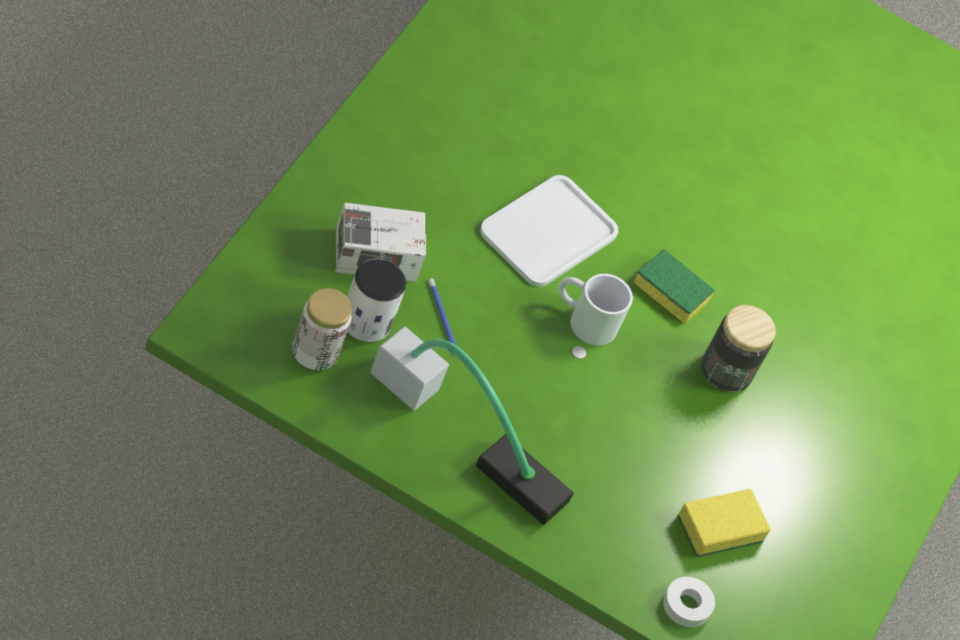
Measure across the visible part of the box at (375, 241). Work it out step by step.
Actual span: about 13.0 cm
Edges: (336, 237), (425, 247)
Apparent span = sqrt((425 - 336)^2 + (247 - 237)^2) = 90 px
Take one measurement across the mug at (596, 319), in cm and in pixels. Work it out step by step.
Actual span: about 10.1 cm
Edges: (593, 276), (599, 344)
Apparent span = sqrt((599 - 593)^2 + (344 - 276)^2) = 68 px
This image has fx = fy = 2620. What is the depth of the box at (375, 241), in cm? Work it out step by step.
Depth = focal length * actual span / apparent span = 2620 * 13.0 / 90 = 378.4 cm
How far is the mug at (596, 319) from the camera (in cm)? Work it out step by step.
Depth = focal length * actual span / apparent span = 2620 * 10.1 / 68 = 389.1 cm
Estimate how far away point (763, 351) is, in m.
3.789
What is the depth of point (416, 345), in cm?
368.8
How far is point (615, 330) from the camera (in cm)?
383.8
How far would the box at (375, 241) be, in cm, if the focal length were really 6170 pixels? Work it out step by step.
Depth = focal length * actual span / apparent span = 6170 * 13.0 / 90 = 891.2 cm
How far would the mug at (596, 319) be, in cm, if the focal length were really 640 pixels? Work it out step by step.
Depth = focal length * actual span / apparent span = 640 * 10.1 / 68 = 95.1 cm
